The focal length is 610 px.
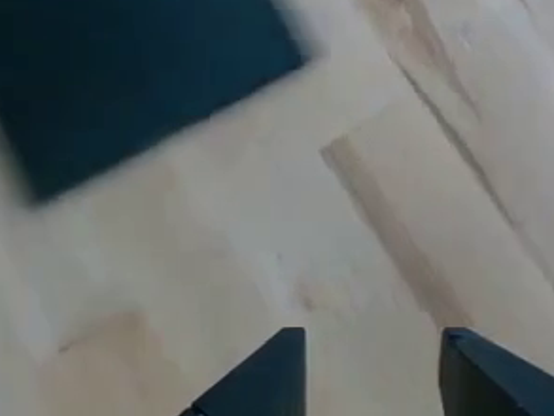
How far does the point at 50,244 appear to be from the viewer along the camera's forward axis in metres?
0.24

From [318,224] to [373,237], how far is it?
2.1cm

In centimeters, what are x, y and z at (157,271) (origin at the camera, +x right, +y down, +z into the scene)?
(-4.4, 2.4, 23.5)

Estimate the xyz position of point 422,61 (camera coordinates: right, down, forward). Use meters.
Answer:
(0.057, -0.057, 0.242)

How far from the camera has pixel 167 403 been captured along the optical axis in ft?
0.73

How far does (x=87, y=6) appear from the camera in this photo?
26.5 centimetres

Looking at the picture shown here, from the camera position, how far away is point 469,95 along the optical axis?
0.24 meters

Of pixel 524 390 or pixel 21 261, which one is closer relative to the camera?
pixel 524 390

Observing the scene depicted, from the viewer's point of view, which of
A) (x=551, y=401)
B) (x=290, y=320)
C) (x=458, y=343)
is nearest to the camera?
(x=551, y=401)

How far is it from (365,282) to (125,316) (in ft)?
0.30

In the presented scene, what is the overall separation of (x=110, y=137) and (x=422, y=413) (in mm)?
158

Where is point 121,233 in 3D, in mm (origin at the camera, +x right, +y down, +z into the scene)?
(-58, 10, 240)

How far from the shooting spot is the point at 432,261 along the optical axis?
0.731 feet

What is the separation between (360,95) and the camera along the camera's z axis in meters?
0.24

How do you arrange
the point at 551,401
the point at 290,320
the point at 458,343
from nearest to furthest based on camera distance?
the point at 551,401
the point at 458,343
the point at 290,320

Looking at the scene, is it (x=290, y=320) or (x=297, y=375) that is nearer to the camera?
(x=297, y=375)

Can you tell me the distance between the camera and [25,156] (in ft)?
0.83

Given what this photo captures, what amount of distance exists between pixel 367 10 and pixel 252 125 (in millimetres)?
65

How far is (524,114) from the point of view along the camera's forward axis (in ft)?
0.76

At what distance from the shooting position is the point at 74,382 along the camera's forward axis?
0.751ft

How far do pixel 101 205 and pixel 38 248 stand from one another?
2.9 cm

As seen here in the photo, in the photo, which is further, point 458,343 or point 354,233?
point 354,233

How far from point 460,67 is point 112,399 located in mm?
182
